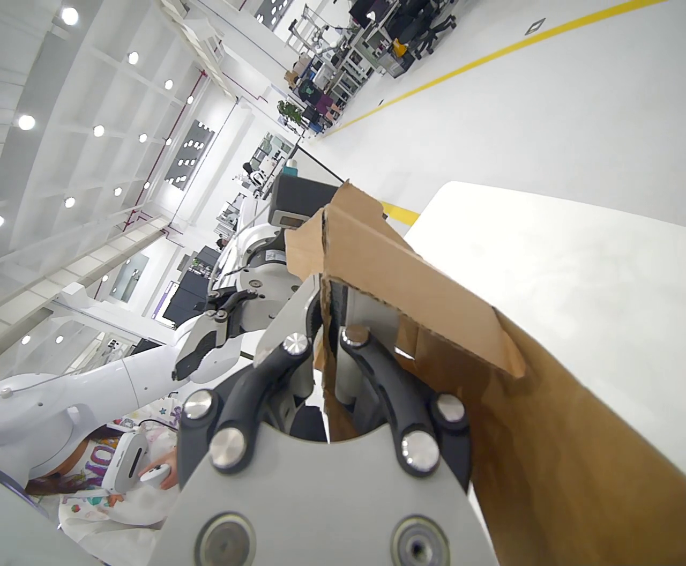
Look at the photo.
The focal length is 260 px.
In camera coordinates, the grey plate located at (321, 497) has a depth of 5.0 cm.
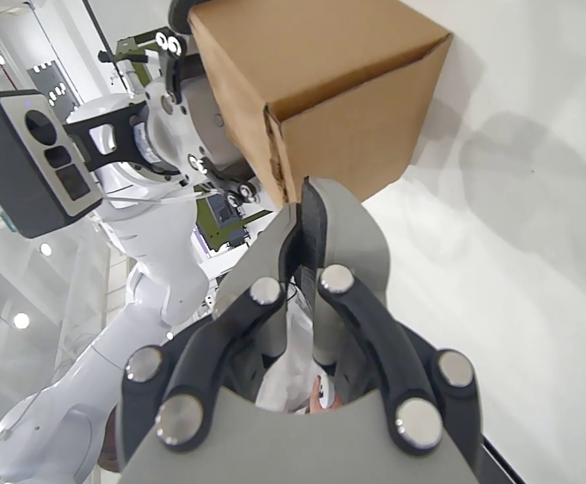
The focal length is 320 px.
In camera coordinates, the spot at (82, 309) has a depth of 575.5 cm.
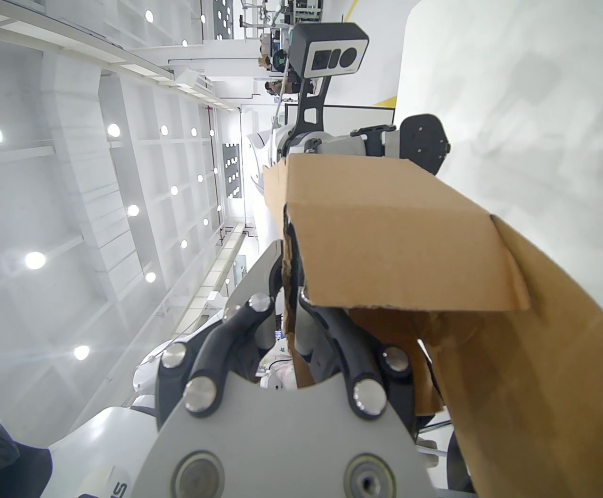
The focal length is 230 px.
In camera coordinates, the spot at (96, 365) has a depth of 379.8 cm.
